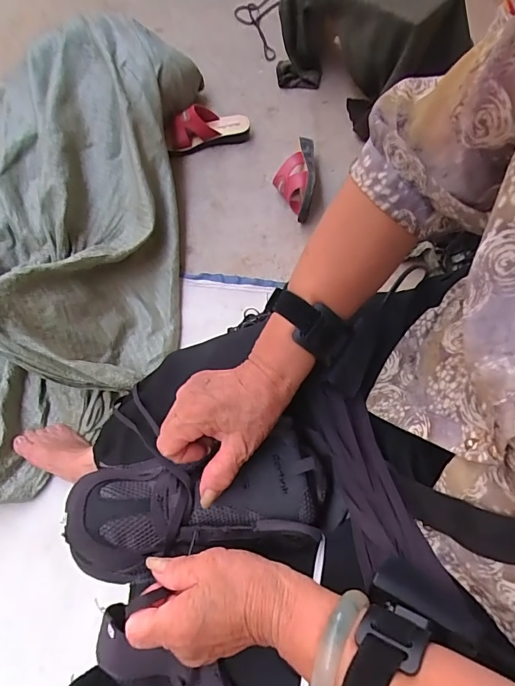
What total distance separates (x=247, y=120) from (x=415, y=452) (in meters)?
1.046

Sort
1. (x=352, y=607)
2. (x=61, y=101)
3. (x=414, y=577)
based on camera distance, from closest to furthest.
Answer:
(x=352, y=607)
(x=414, y=577)
(x=61, y=101)

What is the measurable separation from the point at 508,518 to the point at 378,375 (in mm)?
154

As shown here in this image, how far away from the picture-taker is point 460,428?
0.955 ft

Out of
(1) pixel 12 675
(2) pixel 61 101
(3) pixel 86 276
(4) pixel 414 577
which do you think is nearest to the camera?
(4) pixel 414 577

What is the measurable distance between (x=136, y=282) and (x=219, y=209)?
0.283 metres

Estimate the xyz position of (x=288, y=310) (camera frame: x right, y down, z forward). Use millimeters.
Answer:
(25, -26, 333)

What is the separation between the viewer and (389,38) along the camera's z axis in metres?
0.980

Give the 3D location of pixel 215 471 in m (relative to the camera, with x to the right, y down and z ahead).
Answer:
(-0.032, 0.099, 0.326)

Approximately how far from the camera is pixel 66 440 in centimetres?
74.2

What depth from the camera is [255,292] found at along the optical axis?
0.899 meters

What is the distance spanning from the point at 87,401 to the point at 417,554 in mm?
630

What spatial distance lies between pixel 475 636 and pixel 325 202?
95.8 cm

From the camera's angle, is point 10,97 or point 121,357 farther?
point 10,97

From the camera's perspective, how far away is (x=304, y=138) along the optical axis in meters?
1.042

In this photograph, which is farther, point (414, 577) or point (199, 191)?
point (199, 191)

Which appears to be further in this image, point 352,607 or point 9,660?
point 9,660

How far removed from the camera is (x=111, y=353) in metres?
0.795

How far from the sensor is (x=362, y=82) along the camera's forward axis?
1150mm

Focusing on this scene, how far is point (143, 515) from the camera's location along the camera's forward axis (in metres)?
0.344

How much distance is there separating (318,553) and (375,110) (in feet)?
1.126

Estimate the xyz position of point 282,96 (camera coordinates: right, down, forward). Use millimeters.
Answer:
(72, -697, 1199)

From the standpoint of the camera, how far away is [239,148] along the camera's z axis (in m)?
1.108
